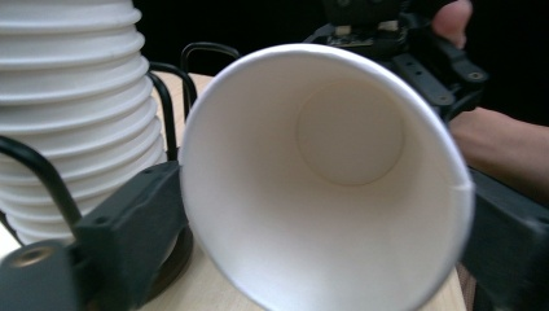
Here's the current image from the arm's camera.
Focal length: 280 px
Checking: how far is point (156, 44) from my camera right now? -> roughly 83.1 centimeters
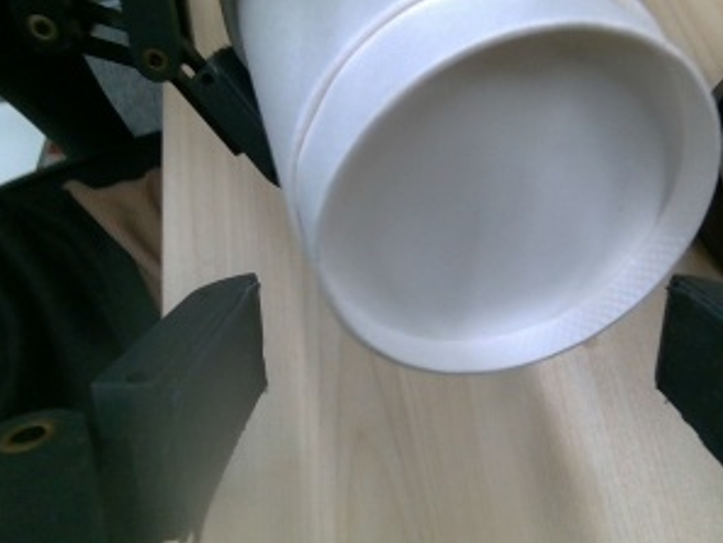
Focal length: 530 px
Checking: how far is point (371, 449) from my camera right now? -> roughly 17.6 centimeters
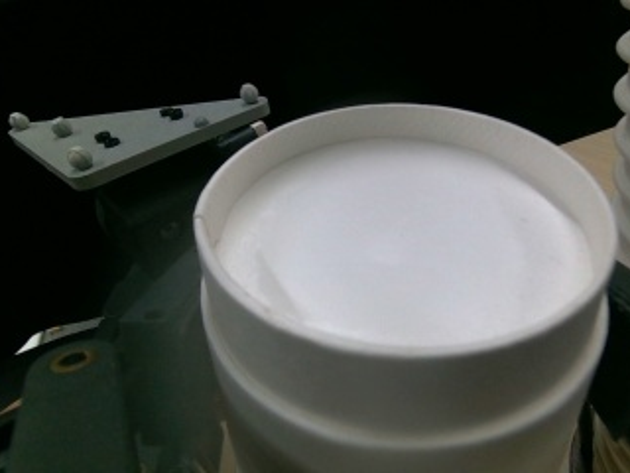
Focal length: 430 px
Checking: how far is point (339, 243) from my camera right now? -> roughly 7.6 centimeters
